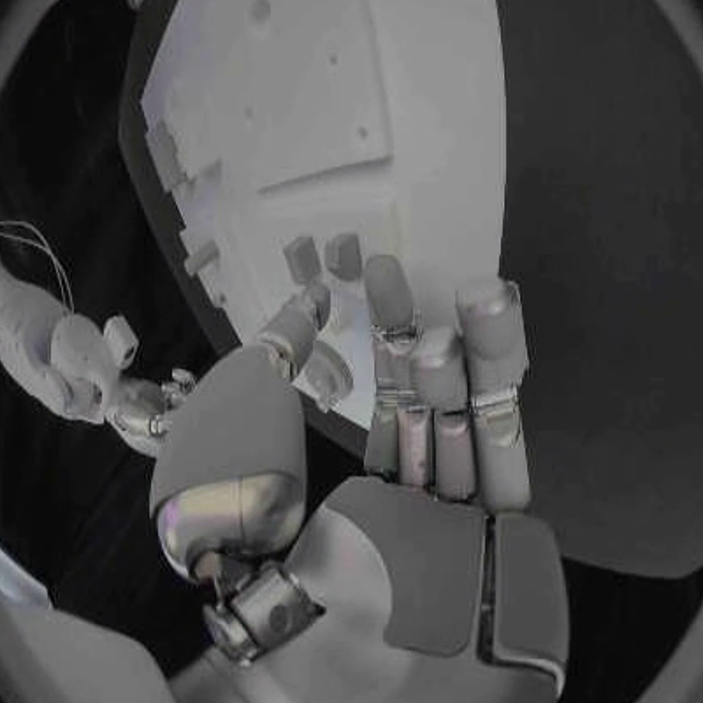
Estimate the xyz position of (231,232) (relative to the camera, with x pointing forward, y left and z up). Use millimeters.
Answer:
(206, 118, 91)

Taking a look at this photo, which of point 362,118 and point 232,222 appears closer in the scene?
point 362,118

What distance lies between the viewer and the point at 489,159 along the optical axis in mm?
79

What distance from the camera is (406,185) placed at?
0.351ft

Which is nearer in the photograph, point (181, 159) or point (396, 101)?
point (396, 101)

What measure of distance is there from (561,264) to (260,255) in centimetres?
22.2

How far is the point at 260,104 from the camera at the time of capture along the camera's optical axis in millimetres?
109

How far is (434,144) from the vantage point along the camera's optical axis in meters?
0.09

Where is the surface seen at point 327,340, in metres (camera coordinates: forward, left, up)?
(0.217, 0.022, 0.007)

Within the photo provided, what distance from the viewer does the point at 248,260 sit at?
0.726 feet

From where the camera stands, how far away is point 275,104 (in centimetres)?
10.5

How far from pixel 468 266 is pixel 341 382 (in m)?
0.15

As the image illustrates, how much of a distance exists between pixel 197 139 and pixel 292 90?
0.11 meters

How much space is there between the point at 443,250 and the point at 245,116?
145 mm

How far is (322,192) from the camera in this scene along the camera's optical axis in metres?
0.14

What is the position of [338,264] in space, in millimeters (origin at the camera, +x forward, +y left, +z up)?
(120, 7, 35)

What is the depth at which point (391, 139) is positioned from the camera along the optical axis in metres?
0.10

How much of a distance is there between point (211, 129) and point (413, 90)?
16.3cm

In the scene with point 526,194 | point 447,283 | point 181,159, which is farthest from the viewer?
point 181,159

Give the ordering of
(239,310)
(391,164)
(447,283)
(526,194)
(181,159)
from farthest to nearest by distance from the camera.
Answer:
1. (239,310)
2. (181,159)
3. (447,283)
4. (391,164)
5. (526,194)

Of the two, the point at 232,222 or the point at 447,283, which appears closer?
the point at 447,283

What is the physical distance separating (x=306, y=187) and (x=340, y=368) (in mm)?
128

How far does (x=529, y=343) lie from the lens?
4.56 inches
